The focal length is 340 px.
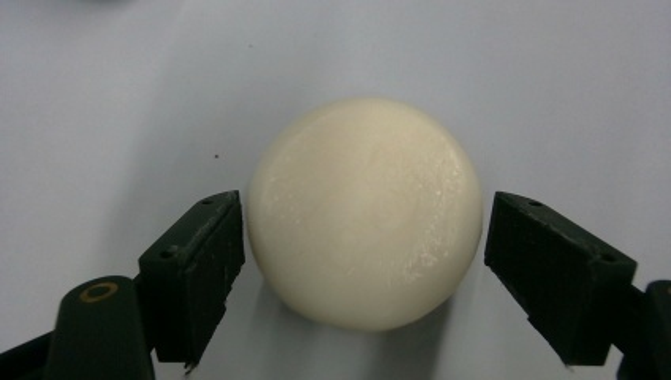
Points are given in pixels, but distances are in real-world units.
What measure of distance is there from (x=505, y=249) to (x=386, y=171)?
36 mm

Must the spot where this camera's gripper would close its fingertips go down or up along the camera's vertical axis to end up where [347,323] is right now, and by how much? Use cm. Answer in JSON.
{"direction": "down", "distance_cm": 2.7}

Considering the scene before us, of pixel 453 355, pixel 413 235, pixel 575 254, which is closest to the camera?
pixel 575 254

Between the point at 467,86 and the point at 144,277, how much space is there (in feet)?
0.42

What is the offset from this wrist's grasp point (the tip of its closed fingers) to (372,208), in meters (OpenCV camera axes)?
(0.000, -0.003, -0.024)

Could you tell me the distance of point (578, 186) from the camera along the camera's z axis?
12.9 centimetres

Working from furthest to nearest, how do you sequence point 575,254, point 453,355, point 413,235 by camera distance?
point 453,355 → point 413,235 → point 575,254

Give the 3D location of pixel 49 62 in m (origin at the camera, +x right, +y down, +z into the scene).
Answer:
(-0.115, -0.052, 0.138)

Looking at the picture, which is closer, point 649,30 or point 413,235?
point 413,235

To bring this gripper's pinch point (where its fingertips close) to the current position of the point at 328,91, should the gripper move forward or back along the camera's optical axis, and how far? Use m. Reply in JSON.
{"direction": "forward", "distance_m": 0.022}

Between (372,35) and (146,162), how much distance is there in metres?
0.10

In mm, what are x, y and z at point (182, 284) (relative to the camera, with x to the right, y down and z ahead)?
(-29, 18, 64)

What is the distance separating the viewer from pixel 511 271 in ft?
0.28

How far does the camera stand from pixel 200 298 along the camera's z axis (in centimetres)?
6.9

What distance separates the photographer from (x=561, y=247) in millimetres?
70

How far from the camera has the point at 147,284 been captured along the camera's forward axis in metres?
0.07

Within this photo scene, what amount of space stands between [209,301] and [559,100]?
5.61 inches

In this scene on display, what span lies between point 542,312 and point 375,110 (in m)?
0.06

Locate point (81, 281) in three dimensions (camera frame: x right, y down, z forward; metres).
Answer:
(-0.094, 0.033, 0.125)

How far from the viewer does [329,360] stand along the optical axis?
121mm

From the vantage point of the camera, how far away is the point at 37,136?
5.24 inches

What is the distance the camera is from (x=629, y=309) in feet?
0.21

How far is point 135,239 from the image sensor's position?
127mm

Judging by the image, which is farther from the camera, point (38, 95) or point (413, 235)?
point (38, 95)

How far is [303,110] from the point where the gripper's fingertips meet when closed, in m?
0.05

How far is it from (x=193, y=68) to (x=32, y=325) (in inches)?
4.39

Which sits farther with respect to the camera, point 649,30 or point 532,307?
point 649,30
